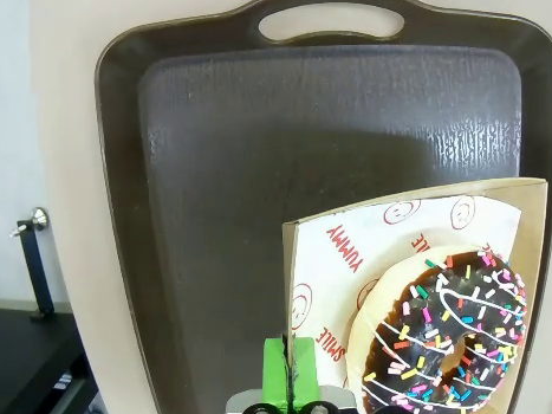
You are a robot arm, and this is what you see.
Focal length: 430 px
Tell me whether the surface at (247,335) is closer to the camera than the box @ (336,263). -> no
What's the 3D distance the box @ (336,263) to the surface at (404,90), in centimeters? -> 14.5 centimeters
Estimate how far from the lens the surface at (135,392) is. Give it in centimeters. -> 33.5 centimeters
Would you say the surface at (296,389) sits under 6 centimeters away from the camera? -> no
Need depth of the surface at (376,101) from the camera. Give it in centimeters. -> 25.5 centimeters
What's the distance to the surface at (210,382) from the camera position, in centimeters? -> 32.1 centimeters
